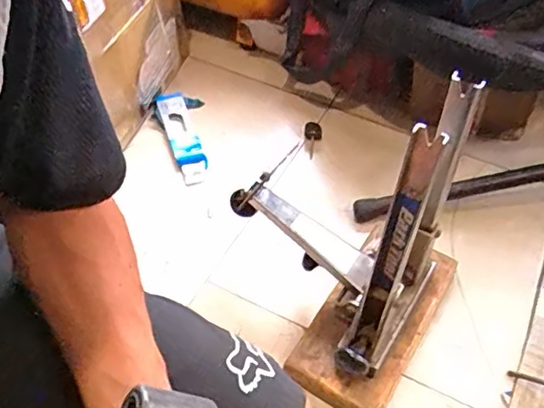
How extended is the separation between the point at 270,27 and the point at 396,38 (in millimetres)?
356

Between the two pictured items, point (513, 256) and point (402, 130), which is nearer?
point (513, 256)

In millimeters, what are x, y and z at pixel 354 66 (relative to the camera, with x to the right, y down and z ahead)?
(207, -346, 1393)

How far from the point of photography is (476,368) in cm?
99.2

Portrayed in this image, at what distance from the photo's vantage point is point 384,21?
1250 millimetres

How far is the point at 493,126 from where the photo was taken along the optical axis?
133.8 centimetres

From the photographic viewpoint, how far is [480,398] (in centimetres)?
95.9

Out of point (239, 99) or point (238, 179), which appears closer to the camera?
point (238, 179)

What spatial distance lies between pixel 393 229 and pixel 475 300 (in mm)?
427

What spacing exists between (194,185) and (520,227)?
2.357 feet

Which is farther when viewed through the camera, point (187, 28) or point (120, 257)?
point (187, 28)

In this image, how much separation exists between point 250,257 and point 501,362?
0.51m

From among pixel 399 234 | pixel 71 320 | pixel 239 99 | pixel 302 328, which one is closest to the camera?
pixel 71 320

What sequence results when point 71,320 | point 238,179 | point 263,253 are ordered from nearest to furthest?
point 71,320 < point 263,253 < point 238,179

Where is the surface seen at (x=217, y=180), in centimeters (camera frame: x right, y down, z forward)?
(-12.4, -5.3, 127.3)

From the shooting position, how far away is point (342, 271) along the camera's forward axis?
3.191 feet

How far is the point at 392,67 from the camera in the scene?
1.33m

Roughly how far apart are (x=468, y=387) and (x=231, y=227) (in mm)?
555

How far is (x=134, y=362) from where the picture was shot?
40.1 cm

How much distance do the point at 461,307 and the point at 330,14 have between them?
29.33 inches

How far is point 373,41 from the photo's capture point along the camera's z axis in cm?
131.1

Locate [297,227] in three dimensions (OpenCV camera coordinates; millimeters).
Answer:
(44, 40, 973)

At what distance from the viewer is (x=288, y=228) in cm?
97.2
